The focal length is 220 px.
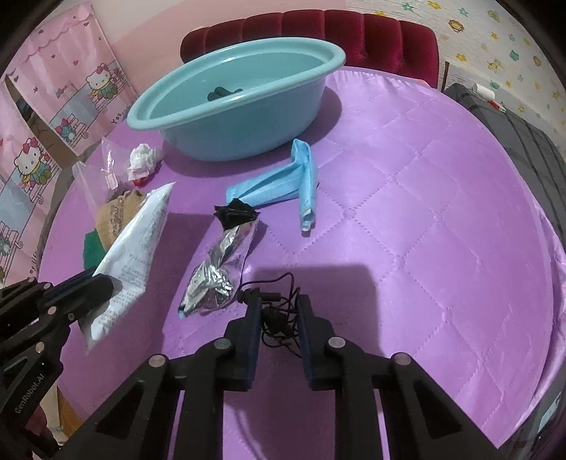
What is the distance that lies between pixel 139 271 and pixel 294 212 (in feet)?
0.434

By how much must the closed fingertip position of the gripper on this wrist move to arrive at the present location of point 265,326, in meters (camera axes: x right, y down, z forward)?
(-0.009, 0.011, -0.009)

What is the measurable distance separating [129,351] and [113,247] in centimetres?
11.7

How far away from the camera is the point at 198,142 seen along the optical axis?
0.584ft

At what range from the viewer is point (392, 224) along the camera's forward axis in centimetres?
16.2

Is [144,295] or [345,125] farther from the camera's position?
[345,125]

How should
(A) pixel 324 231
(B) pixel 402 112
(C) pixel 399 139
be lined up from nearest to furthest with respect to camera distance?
(A) pixel 324 231
(C) pixel 399 139
(B) pixel 402 112

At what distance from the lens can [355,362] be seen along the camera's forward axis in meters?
0.066

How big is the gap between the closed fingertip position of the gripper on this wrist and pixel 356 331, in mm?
57

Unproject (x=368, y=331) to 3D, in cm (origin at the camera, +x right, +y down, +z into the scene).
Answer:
(6.1, 5.9, 13.3)

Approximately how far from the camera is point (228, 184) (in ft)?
0.711

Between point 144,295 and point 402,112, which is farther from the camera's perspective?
point 402,112

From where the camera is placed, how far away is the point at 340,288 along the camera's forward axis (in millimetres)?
150

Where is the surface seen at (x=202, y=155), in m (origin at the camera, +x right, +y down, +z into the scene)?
(-0.082, -0.095, 0.207)

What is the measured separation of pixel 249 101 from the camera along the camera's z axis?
5.10 inches

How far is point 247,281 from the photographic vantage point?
16.6cm

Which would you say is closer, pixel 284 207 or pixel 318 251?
pixel 318 251

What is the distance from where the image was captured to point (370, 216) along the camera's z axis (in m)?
0.169

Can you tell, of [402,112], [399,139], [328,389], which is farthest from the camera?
[402,112]

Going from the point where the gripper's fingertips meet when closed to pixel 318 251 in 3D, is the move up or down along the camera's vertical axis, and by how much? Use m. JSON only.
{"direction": "up", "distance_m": 0.031}

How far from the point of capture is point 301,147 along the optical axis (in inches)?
6.40

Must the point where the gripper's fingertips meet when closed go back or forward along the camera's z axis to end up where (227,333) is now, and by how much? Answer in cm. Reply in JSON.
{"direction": "back", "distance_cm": 4.2}

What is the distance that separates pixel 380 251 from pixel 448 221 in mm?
79

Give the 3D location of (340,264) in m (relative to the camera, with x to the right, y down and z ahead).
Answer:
(0.046, 0.014, 0.158)

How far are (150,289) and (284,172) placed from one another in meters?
0.163

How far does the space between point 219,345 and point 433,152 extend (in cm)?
27.0

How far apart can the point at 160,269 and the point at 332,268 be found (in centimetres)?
15.7
